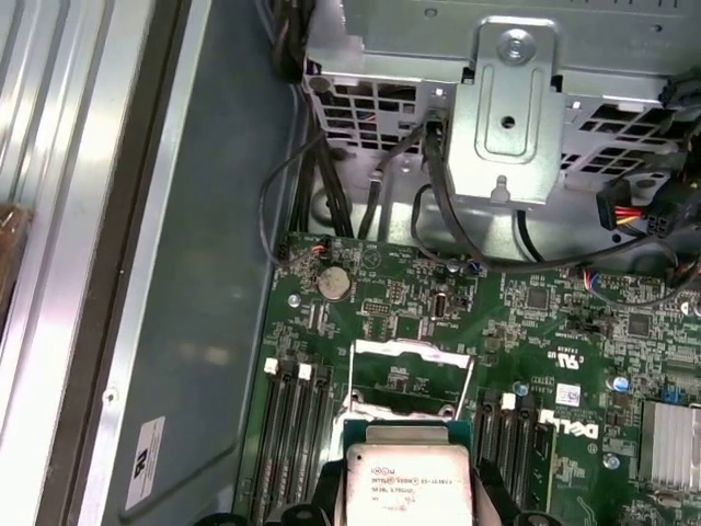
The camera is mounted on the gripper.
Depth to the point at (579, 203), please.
roughly 0.270 m
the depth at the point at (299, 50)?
roughly 0.203 m
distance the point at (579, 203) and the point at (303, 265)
roughly 0.177 m
